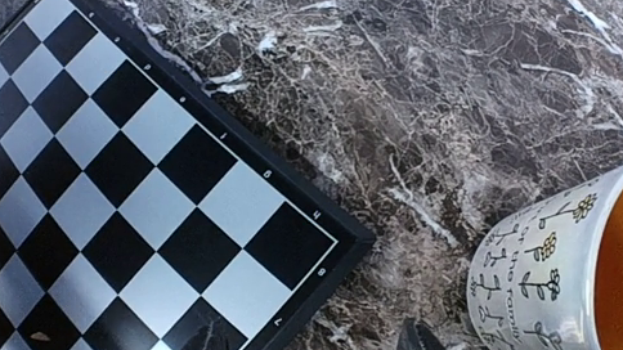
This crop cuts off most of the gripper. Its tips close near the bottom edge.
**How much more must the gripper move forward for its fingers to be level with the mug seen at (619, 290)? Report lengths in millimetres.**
50 millimetres ahead.

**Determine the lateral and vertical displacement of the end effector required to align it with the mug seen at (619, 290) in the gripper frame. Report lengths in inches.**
Go 5.6 inches right and 2.0 inches down.

